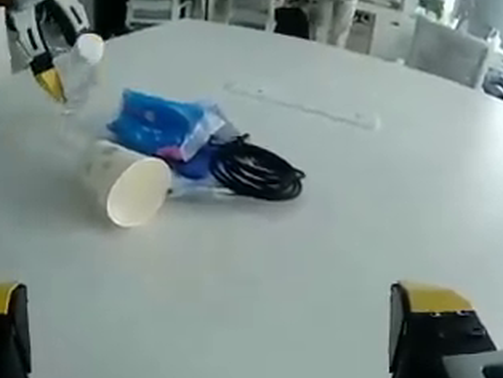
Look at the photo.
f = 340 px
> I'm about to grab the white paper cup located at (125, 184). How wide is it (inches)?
3.4 in.
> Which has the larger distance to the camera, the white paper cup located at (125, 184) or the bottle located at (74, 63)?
The bottle.
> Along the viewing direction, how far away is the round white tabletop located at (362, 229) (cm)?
33.3 cm.
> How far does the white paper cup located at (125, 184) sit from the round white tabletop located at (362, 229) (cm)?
25.1 cm.
